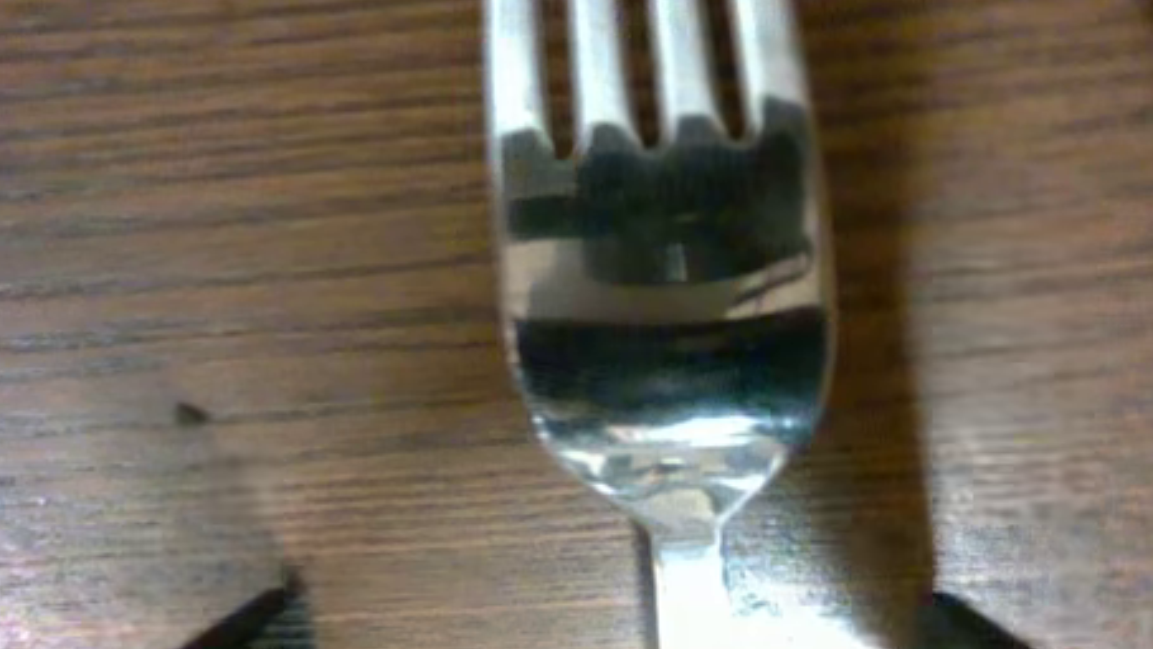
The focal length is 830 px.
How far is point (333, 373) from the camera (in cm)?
8.7
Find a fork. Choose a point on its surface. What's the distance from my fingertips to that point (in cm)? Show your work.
Where the fingertips would meet: pixel (599, 631), depth ~ 9.5 cm
Fork: pixel (662, 239), depth ~ 6.4 cm
Forward = object depth - fingertip depth = 6.4 - 9.5 = -3.1 cm
Right of the fingertips ~ 0.5 cm
Down from the fingertips ~ -4.2 cm
Distance = sqrt(forward**2 + right**2 + down**2) = sqrt((-3.1)**2 + 0.5**2 + (-4.2)**2) = 5.2 cm
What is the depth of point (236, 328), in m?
0.085
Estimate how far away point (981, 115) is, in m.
0.078
